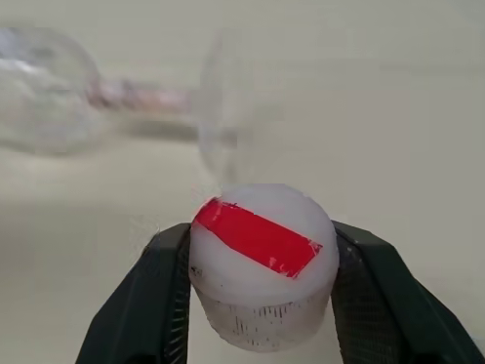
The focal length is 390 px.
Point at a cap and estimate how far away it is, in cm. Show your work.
Position in the image: (262, 262)
Edge pixels: (190, 245), (336, 245)
Apparent span = 336 − 190 = 146 px
Real span ≈ 3.1 cm
Depth = focal length × real span / apparent span = 390 × 3.1 / 146 = 8.3 cm
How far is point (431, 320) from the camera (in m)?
0.061
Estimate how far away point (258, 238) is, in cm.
7.8
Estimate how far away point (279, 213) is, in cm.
8.2
